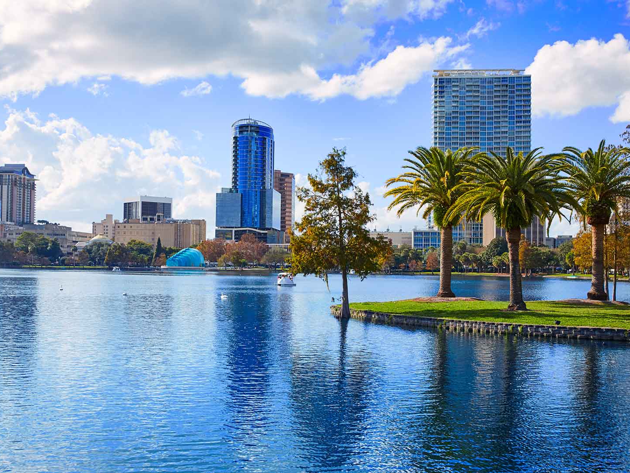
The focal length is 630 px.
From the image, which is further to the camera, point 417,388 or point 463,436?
point 417,388

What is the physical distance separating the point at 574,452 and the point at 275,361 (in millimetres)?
18336

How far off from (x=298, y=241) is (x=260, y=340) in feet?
51.2

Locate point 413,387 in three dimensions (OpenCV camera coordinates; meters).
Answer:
(4.38, 6.72, 28.06)

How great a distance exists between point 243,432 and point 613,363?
22.2 meters

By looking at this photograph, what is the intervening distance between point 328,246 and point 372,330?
11.3 m

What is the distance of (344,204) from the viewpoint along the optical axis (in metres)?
58.7

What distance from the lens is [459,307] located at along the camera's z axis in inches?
2268

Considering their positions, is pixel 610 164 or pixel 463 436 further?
pixel 610 164

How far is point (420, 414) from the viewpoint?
76.8 feet

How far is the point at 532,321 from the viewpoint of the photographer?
47.0 m

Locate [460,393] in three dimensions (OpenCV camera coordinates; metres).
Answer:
(6.20, 6.67, 26.90)

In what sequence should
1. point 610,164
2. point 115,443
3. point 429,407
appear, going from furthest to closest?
1. point 610,164
2. point 429,407
3. point 115,443

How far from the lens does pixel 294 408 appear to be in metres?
24.1

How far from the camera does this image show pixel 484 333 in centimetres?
4594

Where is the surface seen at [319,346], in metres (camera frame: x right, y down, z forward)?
(0.29, 7.11, 40.78)

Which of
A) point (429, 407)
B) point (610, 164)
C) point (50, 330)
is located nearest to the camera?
point (429, 407)

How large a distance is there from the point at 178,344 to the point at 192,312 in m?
24.3

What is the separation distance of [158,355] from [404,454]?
20.7m

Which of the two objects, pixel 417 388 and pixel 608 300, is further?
pixel 608 300

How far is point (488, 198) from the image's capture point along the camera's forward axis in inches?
2114

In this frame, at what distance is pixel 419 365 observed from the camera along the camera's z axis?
109 ft

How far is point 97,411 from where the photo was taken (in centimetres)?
2329
